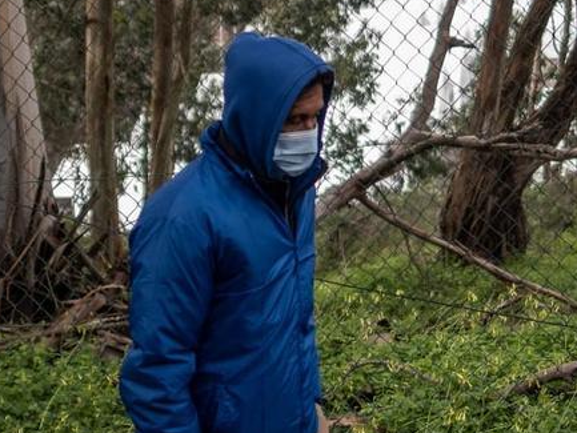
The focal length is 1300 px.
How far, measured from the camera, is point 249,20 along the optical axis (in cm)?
1415

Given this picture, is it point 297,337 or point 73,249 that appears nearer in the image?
point 297,337

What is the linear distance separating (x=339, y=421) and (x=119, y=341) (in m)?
1.41

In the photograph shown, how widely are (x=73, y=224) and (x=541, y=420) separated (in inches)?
115

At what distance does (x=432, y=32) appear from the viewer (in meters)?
5.27

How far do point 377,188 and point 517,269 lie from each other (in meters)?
1.45

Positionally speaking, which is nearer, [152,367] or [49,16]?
[152,367]

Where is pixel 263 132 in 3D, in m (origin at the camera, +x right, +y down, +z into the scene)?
(-0.05, -0.17, 2.70)

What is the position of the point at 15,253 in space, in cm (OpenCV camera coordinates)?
(-129, 17, 636)

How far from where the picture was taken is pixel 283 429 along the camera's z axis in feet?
9.44

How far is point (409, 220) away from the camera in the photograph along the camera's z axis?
697 cm

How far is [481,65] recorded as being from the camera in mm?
7208

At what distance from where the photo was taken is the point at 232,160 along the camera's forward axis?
9.08 feet

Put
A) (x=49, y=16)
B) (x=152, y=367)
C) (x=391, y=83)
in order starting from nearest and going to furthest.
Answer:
(x=152, y=367)
(x=391, y=83)
(x=49, y=16)

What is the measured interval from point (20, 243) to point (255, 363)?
12.4 ft

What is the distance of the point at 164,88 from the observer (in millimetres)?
11653

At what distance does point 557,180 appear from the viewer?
7.75 meters

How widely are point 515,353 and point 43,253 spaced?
99.2 inches

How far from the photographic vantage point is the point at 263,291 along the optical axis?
9.13 ft

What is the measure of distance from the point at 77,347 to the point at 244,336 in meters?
2.96

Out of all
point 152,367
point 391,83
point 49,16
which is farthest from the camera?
point 49,16

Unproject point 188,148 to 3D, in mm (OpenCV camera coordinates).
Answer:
(-1120, -774, 14875)

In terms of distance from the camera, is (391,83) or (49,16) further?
(49,16)
